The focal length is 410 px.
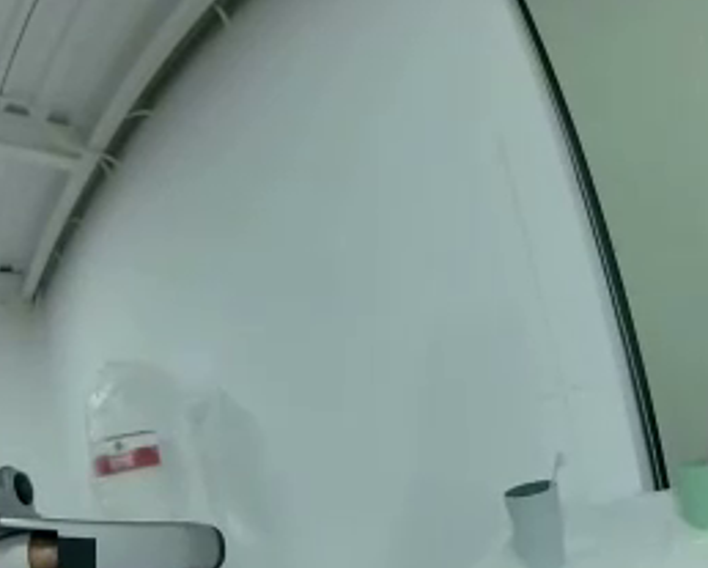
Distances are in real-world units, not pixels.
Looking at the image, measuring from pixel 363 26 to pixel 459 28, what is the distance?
0.333 m

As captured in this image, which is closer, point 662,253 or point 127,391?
point 662,253

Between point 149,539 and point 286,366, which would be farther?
point 286,366

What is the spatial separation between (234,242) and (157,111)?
1220mm

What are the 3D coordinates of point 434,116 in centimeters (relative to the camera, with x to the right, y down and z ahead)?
(15.5, -35.8, 87.7)

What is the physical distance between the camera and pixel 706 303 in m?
0.557

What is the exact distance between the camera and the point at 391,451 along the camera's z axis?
31.89 inches

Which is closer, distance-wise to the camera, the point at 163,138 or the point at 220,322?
the point at 220,322

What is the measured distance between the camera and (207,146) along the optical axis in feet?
5.227

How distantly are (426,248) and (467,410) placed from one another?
32.8 centimetres

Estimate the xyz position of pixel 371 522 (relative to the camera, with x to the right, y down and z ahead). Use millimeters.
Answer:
(14, 513, 820)

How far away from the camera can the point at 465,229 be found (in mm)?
774

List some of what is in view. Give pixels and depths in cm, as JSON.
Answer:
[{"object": "green cup", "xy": [703, 492], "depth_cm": 34.5}]

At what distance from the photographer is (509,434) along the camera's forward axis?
0.639 m

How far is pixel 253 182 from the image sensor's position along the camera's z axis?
131.5 centimetres

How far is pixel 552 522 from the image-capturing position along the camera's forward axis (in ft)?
1.427

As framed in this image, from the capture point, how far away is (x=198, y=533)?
0.179m

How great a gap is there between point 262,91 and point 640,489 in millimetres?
1499
